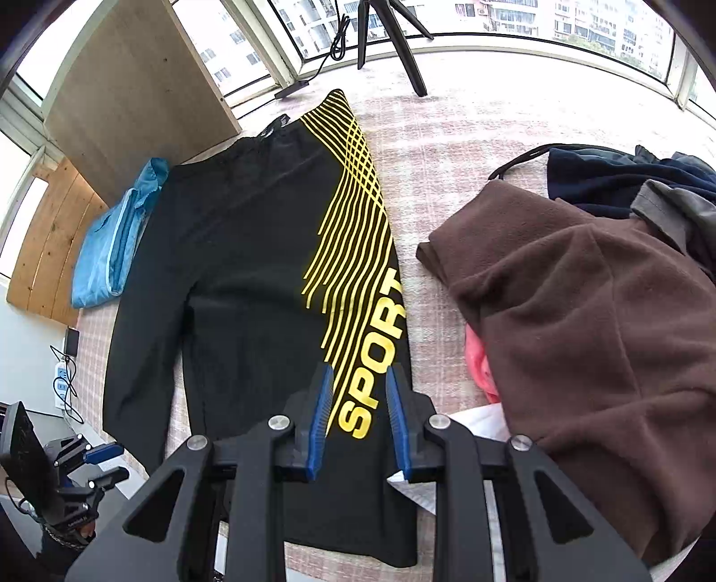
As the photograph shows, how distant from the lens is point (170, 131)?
353 millimetres

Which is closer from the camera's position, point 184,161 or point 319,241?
point 319,241

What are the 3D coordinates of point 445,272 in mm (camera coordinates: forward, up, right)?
(168, 17, 55)

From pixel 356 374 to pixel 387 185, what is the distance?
173 mm

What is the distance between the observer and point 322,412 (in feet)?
0.287

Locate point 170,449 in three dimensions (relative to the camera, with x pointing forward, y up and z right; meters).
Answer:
(0.229, -0.175, -0.220)

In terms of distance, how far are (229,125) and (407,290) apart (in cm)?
41.7

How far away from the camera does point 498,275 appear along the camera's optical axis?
127 mm

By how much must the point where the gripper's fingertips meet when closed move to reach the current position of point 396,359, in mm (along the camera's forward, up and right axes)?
(55, -4, 25)

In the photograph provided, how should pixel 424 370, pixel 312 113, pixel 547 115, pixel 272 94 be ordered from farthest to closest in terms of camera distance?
pixel 272 94
pixel 312 113
pixel 547 115
pixel 424 370

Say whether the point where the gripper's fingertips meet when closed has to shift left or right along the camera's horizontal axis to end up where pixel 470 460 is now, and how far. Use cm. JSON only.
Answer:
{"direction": "right", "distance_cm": 2.8}

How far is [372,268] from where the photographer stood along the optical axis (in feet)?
0.695

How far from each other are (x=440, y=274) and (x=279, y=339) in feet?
0.437

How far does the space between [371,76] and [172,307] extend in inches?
17.27

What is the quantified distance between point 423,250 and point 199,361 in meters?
0.230

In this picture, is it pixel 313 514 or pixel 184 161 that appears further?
pixel 184 161

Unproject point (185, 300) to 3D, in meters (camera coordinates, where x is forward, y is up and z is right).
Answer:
(0.266, -0.001, -0.194)

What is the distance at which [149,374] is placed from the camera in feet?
0.860

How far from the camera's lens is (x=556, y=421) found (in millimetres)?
79

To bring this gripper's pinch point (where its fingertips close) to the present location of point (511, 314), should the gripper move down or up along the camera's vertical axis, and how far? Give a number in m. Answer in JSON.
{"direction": "up", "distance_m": 0.029}

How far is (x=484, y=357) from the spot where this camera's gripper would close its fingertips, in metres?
0.074

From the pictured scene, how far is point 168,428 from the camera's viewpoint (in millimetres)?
239

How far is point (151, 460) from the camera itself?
227 mm

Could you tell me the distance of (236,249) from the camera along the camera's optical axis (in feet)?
0.855

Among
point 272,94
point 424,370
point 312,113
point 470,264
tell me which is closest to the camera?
point 470,264

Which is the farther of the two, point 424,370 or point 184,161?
point 184,161

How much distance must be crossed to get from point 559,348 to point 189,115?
56.3 centimetres
